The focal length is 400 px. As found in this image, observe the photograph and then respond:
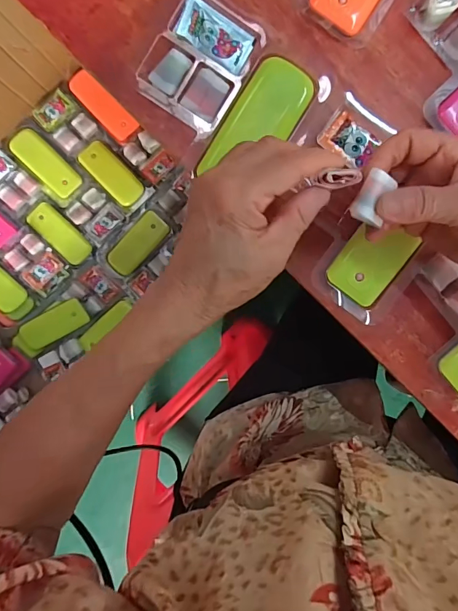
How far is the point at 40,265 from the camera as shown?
631 millimetres

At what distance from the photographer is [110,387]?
0.245 metres

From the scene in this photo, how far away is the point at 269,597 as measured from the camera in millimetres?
198

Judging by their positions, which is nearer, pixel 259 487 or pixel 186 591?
pixel 186 591

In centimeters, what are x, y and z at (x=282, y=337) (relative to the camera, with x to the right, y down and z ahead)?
(6.5, 3.7, 48.6)

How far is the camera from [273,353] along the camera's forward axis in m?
0.491

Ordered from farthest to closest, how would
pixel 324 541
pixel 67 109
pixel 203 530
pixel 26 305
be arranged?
pixel 26 305 → pixel 67 109 → pixel 203 530 → pixel 324 541

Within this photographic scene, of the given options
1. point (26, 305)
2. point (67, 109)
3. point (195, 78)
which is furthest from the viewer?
point (26, 305)

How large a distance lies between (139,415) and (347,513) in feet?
2.806

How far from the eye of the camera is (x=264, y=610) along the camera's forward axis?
0.637ft

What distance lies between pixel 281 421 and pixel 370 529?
0.603 feet

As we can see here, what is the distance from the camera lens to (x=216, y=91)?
0.899 ft

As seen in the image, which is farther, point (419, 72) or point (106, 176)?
point (106, 176)

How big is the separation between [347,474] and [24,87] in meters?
0.618

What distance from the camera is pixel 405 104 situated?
0.961 feet

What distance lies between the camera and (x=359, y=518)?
9.07 inches

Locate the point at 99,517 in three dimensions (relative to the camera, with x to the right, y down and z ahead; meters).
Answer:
(-0.309, 0.509, 1.060)

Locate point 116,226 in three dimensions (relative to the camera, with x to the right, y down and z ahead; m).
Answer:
(-0.170, -0.123, 0.627)

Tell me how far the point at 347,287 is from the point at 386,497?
139 millimetres

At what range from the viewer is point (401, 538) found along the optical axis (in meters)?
0.232

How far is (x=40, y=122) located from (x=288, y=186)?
52.1 centimetres

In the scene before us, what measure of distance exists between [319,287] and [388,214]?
9.8cm

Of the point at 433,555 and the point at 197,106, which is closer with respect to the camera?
the point at 433,555
